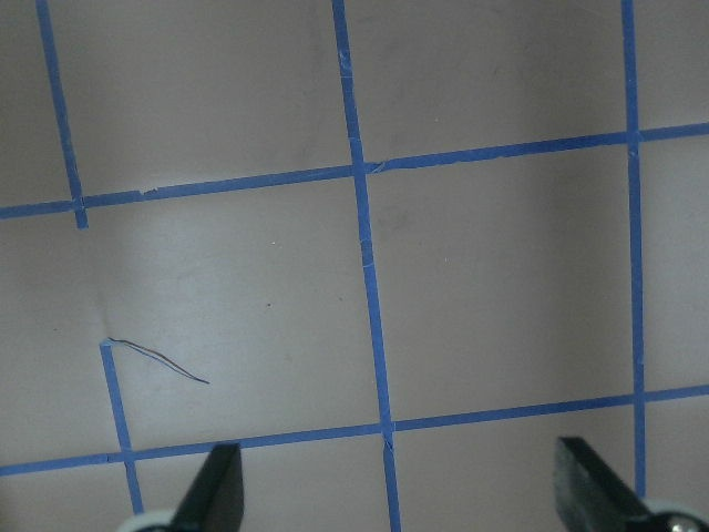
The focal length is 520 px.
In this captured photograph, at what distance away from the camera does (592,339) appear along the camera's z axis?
472 mm

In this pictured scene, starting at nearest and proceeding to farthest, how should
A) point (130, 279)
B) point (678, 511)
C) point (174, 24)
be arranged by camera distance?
point (174, 24), point (130, 279), point (678, 511)

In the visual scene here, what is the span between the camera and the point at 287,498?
494 millimetres

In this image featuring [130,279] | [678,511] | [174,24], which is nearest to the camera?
[174,24]

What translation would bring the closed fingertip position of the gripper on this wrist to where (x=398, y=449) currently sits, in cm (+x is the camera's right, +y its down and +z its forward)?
(2.7, 11.6, 32.7)

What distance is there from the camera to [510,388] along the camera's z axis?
0.479 meters

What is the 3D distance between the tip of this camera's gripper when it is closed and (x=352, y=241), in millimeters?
306

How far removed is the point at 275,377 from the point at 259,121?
0.228 meters

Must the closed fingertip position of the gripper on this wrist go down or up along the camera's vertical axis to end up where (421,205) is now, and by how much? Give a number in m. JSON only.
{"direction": "up", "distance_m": 0.111}

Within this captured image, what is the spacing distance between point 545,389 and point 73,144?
1.551ft

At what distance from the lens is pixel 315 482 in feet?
1.614

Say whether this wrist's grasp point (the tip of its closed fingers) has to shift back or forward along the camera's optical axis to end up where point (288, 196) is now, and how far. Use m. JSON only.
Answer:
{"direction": "forward", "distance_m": 0.288}

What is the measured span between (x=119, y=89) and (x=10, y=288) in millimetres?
203

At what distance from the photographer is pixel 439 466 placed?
49.1 cm

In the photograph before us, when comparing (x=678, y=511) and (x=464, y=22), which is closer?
(x=464, y=22)

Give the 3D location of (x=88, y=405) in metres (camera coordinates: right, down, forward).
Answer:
(-0.249, 0.129, 0.476)

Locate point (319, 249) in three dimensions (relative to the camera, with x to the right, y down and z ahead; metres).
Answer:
(-0.033, -0.014, 0.456)

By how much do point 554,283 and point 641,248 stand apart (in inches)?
3.26

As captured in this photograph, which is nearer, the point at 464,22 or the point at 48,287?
the point at 464,22

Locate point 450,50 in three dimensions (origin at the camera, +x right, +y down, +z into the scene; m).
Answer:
(0.078, -0.180, 0.430)

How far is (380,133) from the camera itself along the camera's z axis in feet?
1.444

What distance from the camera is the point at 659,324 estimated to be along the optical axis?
470 mm

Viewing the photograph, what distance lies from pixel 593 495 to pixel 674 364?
0.430 metres

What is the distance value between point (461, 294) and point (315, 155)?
0.178 metres

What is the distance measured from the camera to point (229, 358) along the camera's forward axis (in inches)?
18.54

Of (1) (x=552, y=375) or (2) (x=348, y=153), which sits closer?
(2) (x=348, y=153)

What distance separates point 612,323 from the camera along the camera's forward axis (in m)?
0.470
